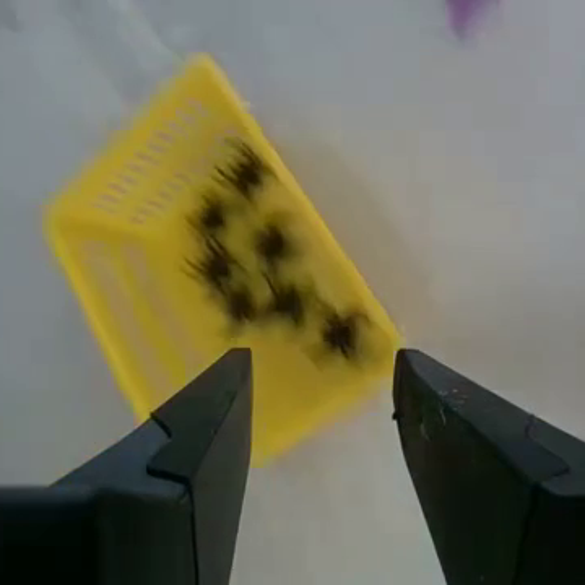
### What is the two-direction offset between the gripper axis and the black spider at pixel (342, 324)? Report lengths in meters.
right by 0.015 meters / down by 0.044 meters

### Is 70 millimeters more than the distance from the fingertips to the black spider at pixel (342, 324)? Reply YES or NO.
NO

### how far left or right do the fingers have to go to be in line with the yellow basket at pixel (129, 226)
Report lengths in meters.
left by 0.093 meters

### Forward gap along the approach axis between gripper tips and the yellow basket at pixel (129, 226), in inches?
6.9 inches

